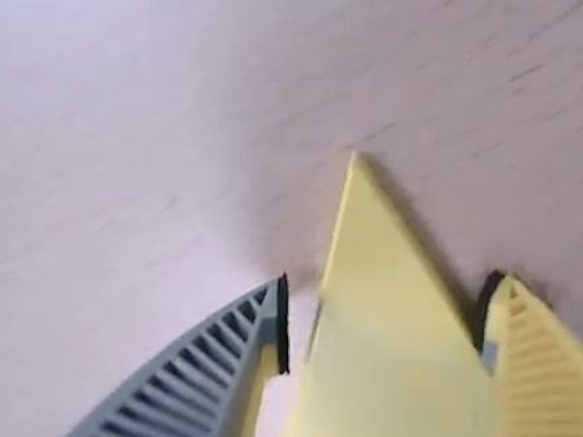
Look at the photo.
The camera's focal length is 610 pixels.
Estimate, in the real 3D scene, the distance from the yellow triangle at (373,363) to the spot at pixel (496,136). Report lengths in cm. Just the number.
5.6

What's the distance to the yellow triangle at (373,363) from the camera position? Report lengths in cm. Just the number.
13.4

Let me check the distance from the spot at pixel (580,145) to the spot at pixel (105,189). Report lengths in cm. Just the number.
9.6

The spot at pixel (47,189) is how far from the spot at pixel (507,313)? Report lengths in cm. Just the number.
9.6

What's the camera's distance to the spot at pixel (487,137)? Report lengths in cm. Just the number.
11.8

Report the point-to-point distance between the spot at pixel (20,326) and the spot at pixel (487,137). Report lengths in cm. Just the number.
11.2

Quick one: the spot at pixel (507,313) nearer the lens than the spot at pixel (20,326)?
Yes.

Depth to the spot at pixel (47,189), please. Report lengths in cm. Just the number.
13.0

